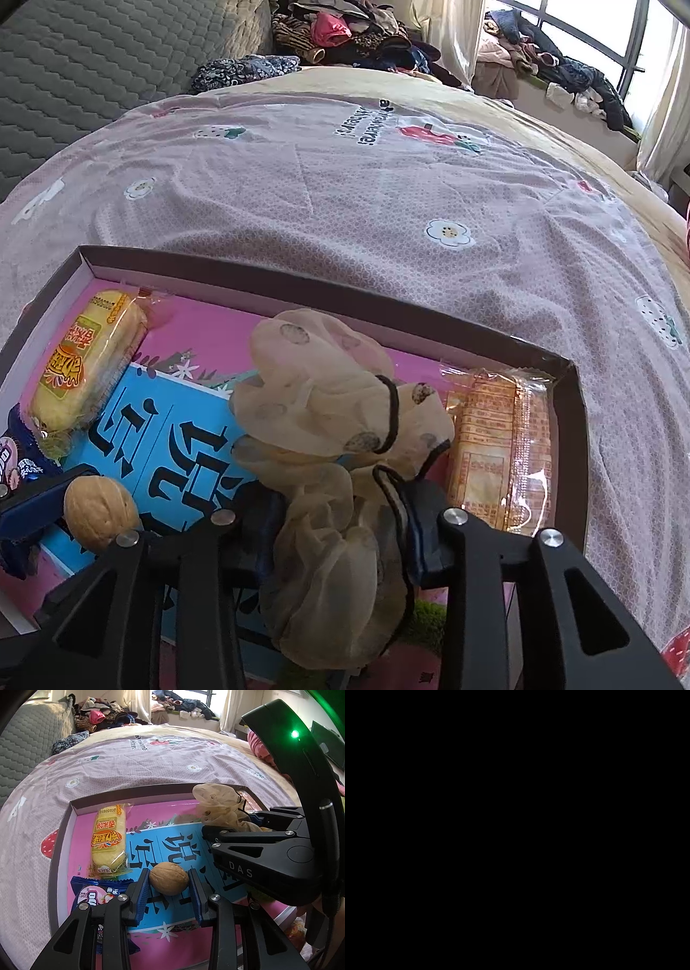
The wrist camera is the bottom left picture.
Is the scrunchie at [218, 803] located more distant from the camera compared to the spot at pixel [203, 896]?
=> Yes
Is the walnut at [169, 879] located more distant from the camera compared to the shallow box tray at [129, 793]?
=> No
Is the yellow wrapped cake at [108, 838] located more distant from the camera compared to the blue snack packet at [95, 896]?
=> Yes
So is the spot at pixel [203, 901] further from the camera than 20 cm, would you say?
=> No
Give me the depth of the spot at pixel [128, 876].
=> I'd say 12.9 cm.
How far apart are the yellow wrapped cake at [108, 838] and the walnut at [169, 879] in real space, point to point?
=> 7.4 cm or so.
